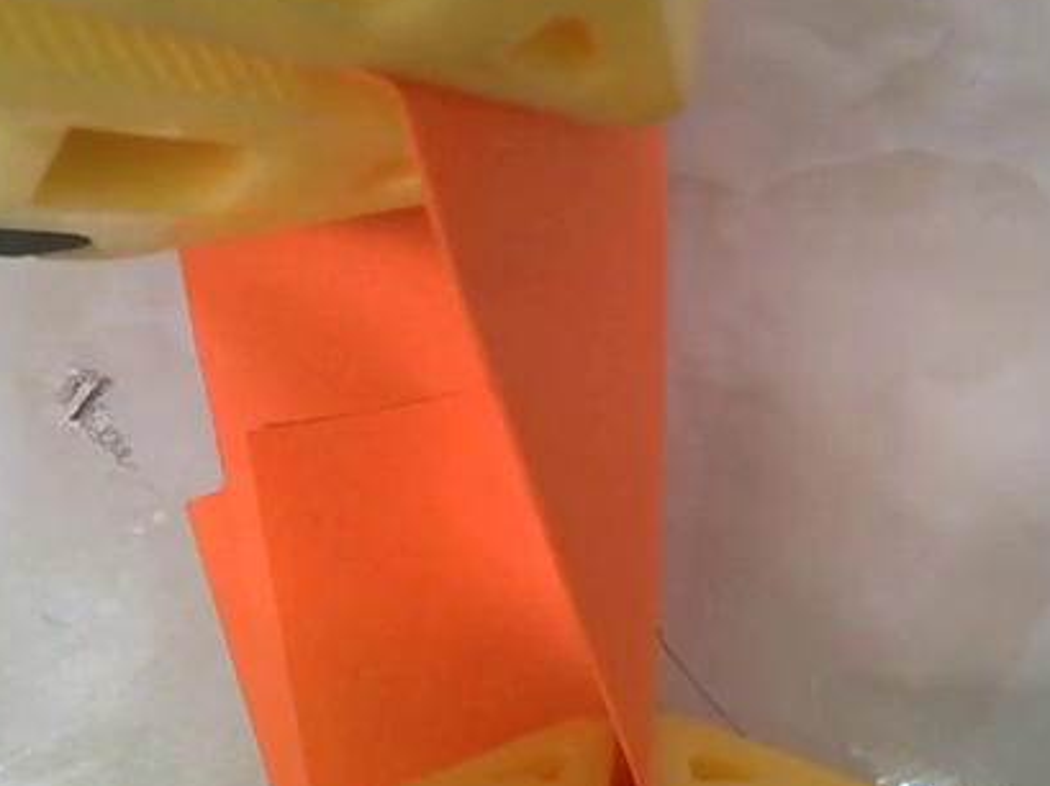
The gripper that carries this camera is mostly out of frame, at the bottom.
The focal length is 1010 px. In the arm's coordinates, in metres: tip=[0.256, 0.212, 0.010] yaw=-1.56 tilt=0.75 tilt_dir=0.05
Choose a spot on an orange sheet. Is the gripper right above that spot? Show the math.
Orange sheet: at (430, 538)
Going straight down, the gripper lands at: (635, 761)
Gap right in the picture ≈ -0.021 m
Gap up in the picture ≈ 0.022 m
Picture right, in the arm's axes = (cos(yaw), sin(yaw)) = (cos(-1.56), sin(-1.56)) = (0.011, -1.000)
Picture up, in the arm's axes = (-sin(yaw), cos(yaw)) = (1.000, 0.011)
Move = gap right × picture right + gap up × picture up = -0.021 × (0.011, -1.000) + 0.022 × (1.000, 0.011) = (0.022, 0.021) m
Goal = tip + move = (0.256, 0.212) + (0.022, 0.021) = (0.278, 0.233) m
Length of the move = √(0.022² + 0.021²) = 0.030 m
Lined up (within 0.02 m)? 0.030 ≥ 0.02, so no
